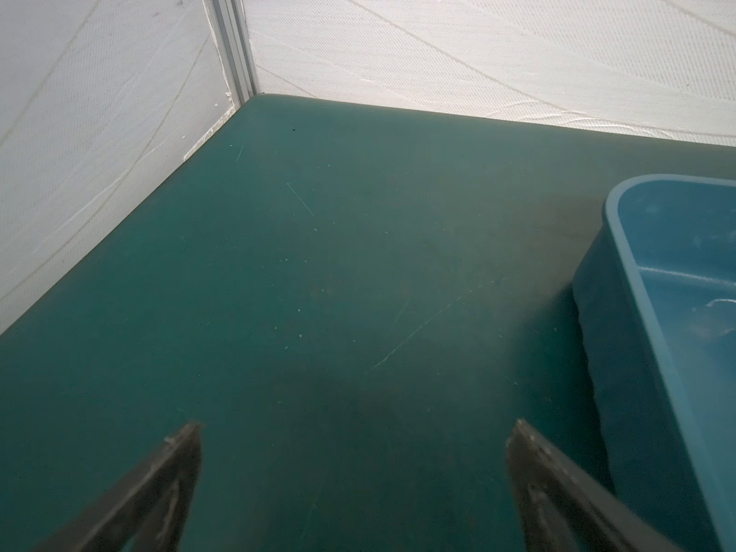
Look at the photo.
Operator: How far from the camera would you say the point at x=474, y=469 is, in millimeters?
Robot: 158 millimeters
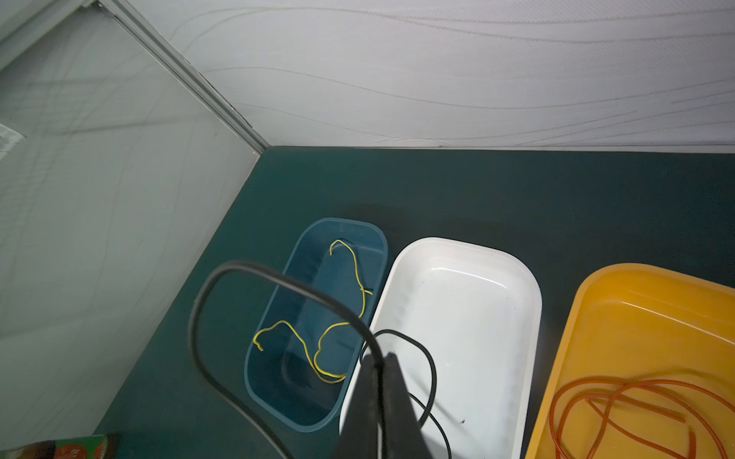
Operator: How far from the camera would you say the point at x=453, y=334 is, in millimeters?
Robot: 322 millimeters
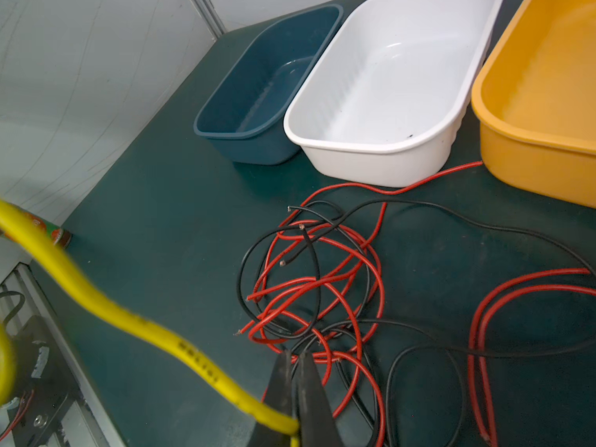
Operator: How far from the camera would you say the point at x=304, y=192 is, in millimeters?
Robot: 301 millimeters
